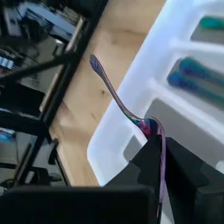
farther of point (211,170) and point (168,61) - Point (168,61).
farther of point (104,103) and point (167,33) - Point (104,103).
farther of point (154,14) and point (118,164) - Point (154,14).
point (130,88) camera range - 26.0 centimeters.
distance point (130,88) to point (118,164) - 10.1 centimeters.
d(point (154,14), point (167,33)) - 11.9 centimeters.
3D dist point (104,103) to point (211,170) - 32.7 centimeters.
